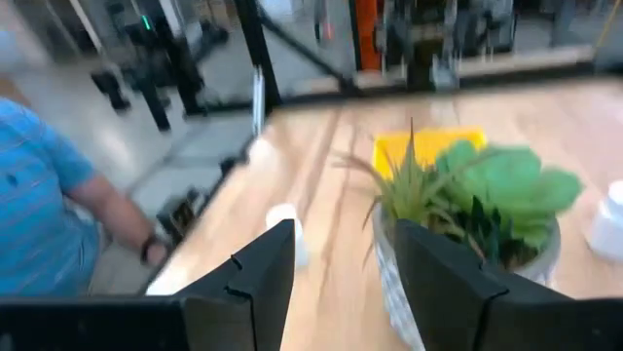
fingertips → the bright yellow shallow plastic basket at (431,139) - 40.3 cm
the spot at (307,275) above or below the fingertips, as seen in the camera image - below
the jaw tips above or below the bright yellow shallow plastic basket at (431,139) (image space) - below
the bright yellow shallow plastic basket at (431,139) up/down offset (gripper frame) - 5.6 cm down
